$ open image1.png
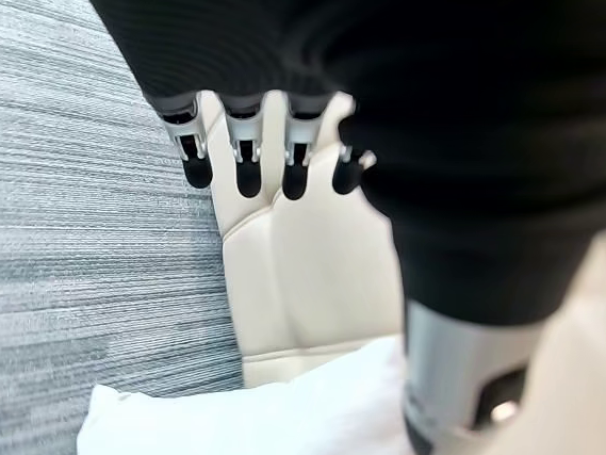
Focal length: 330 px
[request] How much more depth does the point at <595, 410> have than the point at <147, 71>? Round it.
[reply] 18 cm
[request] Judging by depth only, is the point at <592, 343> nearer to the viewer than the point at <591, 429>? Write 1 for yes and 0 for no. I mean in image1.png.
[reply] 0
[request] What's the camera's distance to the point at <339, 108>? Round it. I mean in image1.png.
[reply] 36 cm
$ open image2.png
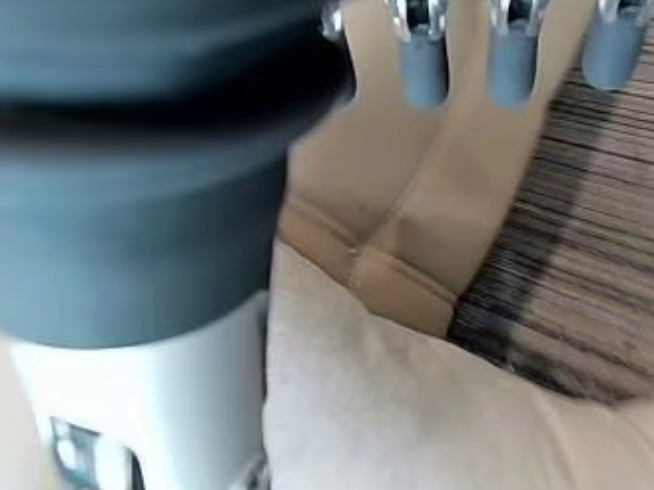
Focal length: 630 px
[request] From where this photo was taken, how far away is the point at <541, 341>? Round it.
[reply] 52 cm
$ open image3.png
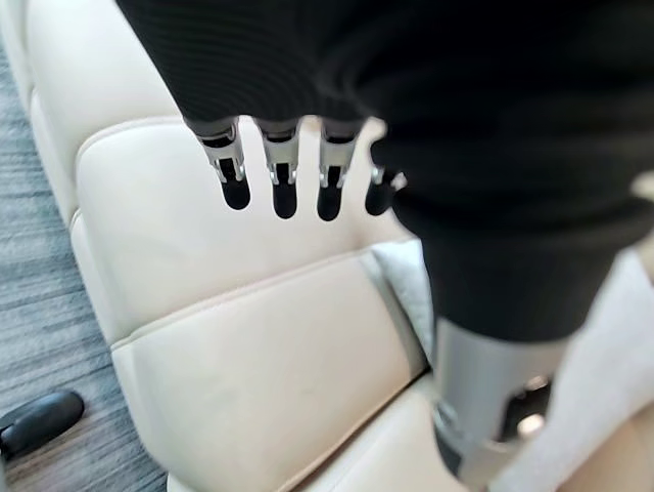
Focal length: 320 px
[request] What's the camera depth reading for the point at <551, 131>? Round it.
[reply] 5 cm
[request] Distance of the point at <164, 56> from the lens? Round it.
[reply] 7 cm
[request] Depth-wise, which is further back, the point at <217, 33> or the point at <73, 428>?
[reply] the point at <73, 428>
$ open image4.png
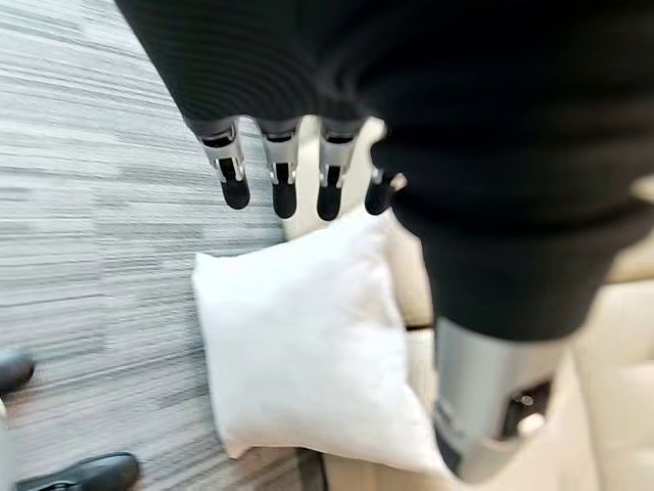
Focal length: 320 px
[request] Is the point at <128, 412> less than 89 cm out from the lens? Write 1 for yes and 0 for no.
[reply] 1
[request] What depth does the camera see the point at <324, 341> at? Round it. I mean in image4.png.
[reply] 46 cm
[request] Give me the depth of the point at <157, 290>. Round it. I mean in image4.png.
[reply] 59 cm
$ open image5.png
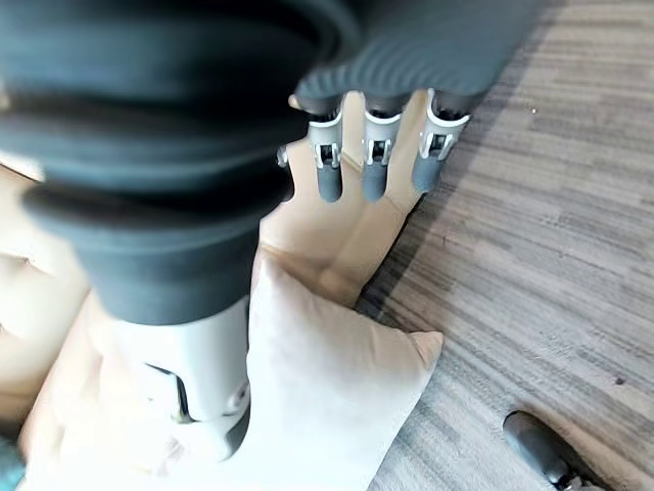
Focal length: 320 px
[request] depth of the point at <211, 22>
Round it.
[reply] 4 cm
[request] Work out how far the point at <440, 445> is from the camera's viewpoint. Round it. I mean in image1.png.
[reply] 8 cm
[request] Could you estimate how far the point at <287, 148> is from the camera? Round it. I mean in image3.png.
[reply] 15 cm
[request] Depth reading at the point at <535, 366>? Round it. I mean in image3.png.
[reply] 7 cm
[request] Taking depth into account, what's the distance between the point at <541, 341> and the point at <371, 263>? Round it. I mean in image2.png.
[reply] 22 cm
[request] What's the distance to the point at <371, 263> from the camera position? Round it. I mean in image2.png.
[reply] 37 cm
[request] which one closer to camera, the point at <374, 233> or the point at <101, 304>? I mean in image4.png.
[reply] the point at <374, 233>
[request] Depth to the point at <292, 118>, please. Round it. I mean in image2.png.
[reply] 6 cm
